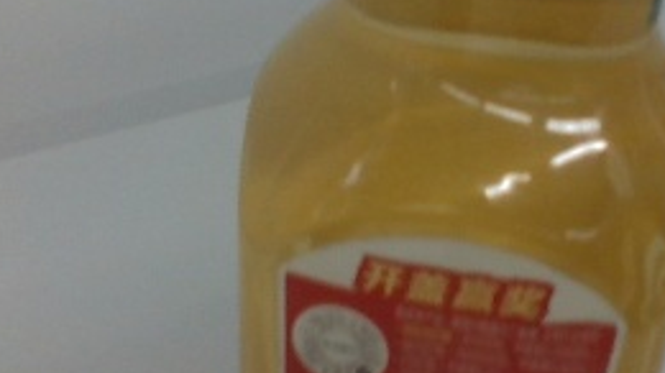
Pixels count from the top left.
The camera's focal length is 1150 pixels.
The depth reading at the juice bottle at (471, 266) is 13.2cm.
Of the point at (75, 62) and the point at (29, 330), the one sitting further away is the point at (75, 62).
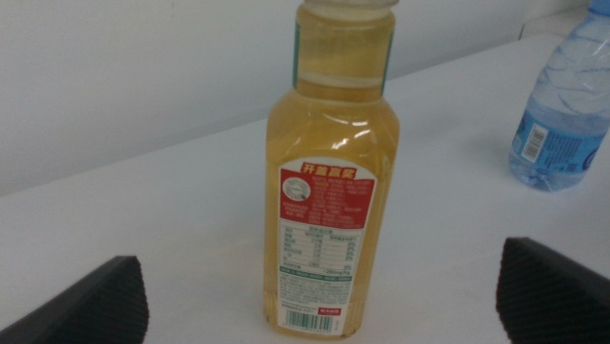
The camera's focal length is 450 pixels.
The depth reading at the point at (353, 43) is 17.5cm.
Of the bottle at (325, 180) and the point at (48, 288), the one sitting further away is the point at (48, 288).
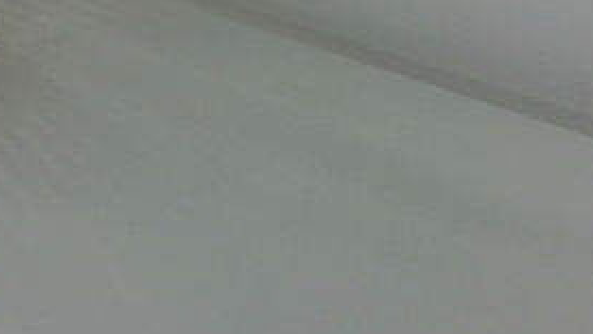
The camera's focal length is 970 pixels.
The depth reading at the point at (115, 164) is 66.2cm.
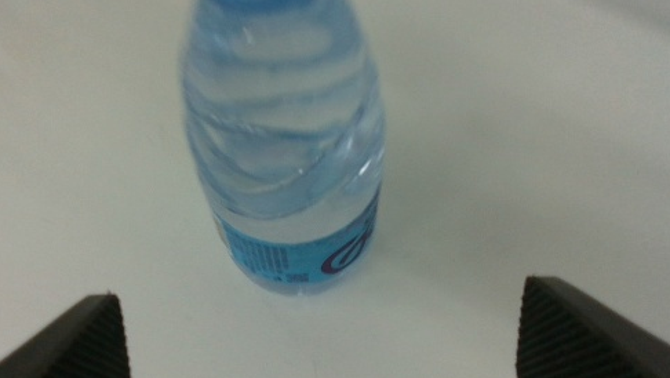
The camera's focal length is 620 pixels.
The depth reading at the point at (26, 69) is 32.3cm.
